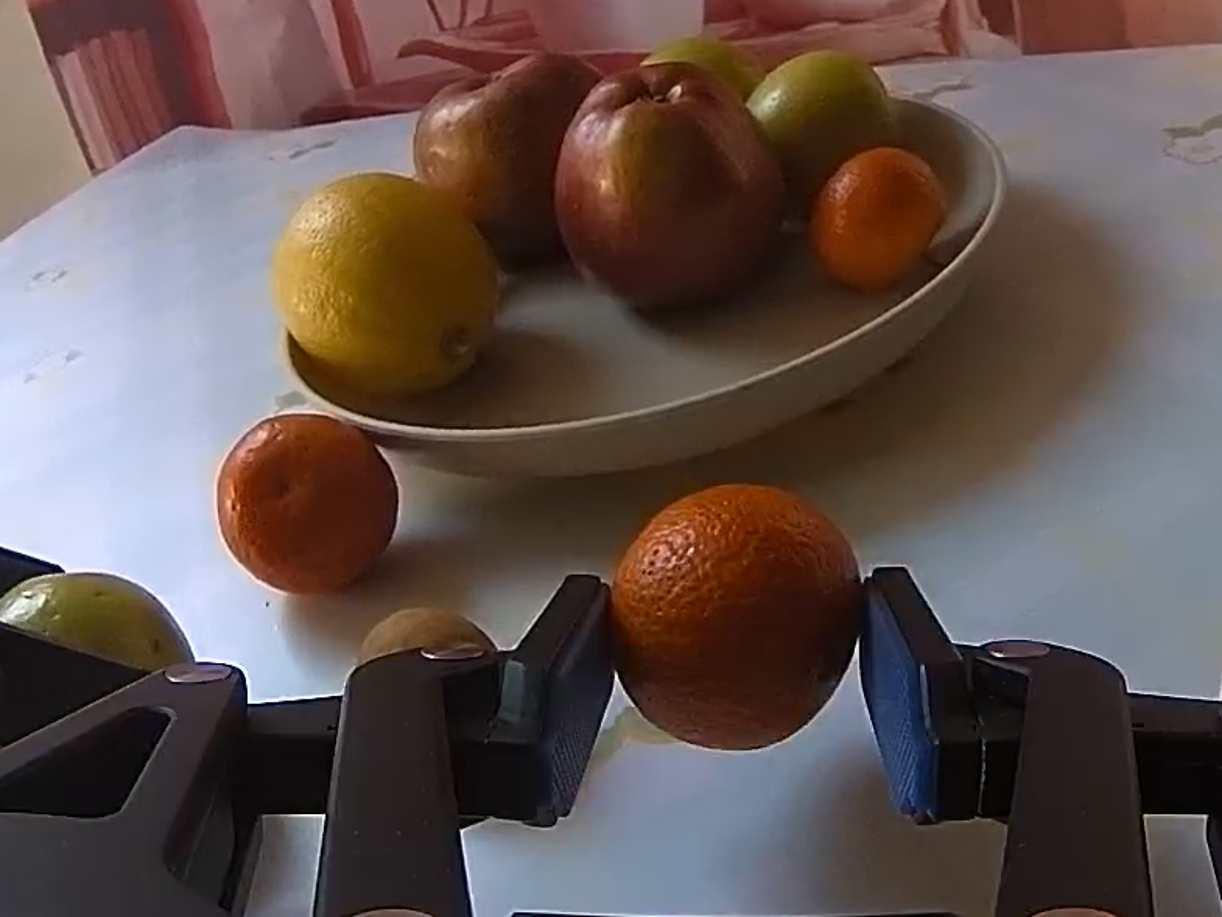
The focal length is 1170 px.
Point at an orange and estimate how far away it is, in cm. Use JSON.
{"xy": [732, 603], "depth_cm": 12.8}
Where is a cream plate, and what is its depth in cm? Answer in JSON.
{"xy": [551, 365], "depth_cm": 29.3}
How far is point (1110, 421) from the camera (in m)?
0.232
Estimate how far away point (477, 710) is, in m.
0.096
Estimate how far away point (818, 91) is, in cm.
31.7
